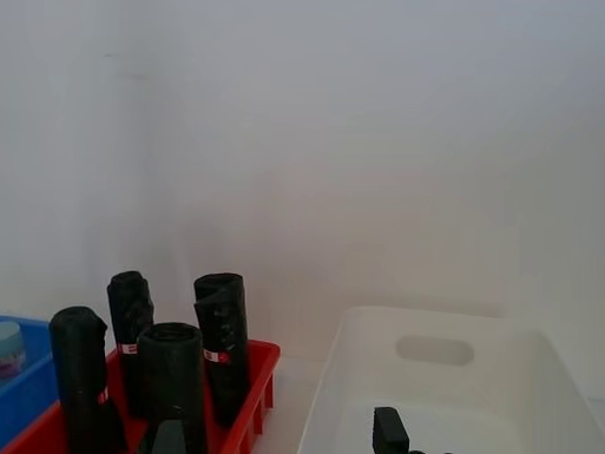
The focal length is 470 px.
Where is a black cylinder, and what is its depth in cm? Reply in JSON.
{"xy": [171, 344], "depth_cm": 33.2}
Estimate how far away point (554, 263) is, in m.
0.494
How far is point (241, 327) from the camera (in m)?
0.449
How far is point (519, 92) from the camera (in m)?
0.445
